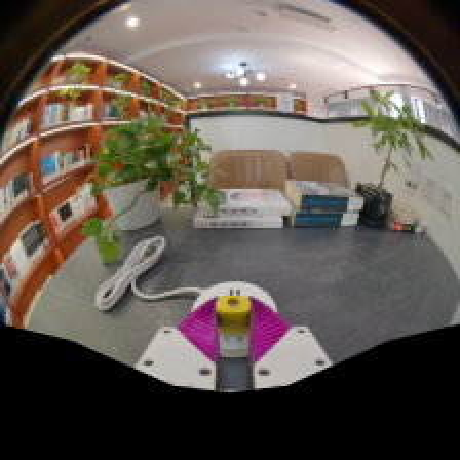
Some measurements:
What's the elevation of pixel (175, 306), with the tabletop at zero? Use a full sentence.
Measured up from the tabletop, pixel (175, 306) is at 0 mm.
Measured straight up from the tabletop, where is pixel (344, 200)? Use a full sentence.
Pixel (344, 200) is 73 mm above the tabletop.
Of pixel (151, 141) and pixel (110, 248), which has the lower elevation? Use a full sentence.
Of pixel (151, 141) and pixel (110, 248), pixel (110, 248) is lower.
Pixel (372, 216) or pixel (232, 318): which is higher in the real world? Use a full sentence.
Of pixel (372, 216) and pixel (232, 318), pixel (232, 318) is higher.
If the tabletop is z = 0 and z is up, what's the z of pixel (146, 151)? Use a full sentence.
Relative to the tabletop, the height of pixel (146, 151) is 198 mm.
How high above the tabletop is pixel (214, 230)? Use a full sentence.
Pixel (214, 230) is 0 mm above the tabletop.
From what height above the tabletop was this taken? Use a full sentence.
The camera is 205 mm above the tabletop.
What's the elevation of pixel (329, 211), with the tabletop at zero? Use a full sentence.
Pixel (329, 211) is 43 mm above the tabletop.
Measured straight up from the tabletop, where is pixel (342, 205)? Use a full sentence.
Measured up from the tabletop, pixel (342, 205) is at 58 mm.
